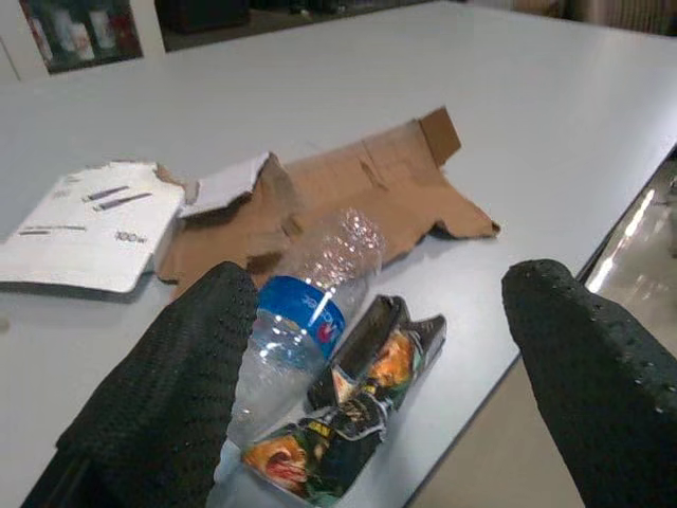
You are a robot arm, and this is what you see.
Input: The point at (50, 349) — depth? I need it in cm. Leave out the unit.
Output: 23.6
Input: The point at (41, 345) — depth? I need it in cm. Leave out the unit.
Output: 23.8
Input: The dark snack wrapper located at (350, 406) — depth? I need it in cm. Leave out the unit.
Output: 17.5
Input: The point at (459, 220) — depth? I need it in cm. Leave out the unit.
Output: 33.2
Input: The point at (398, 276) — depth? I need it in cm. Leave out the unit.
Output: 29.0
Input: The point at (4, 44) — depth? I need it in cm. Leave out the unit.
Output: 86.2
